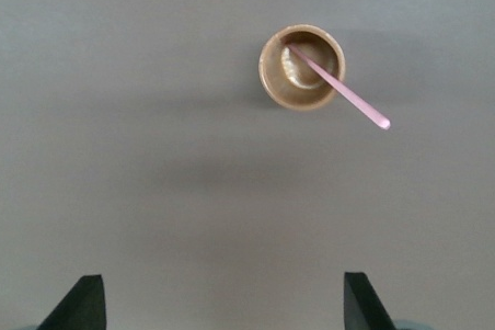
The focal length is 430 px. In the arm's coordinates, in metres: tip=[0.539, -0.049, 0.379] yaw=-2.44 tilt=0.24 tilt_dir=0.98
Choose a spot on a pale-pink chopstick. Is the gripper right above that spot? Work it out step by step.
Pale-pink chopstick: pixel (343, 90)
Going straight down, the gripper lands at: (310, 120)
Error right in the image ≈ 0.040 m
Error up in the image ≈ 0.052 m
Image right, in the arm's axes = (cos(yaw), sin(yaw)) = (cos(-2.44), sin(-2.44)) = (-0.764, -0.645)
Image up, in the arm's axes = (-sin(yaw), cos(yaw)) = (0.645, -0.764)
Move = error right × image right + error up × image up = 0.040 × (-0.764, -0.645) + 0.052 × (0.645, -0.764) = (0.003, -0.066) m
Target = tip + move = (0.539, -0.049) + (0.003, -0.066) = (0.542, -0.115) m
Distance to move = √(0.003² + (-0.066)²) = 0.066 m
Lined up (within 0.02 m)? 0.066 ≥ 0.02, so no
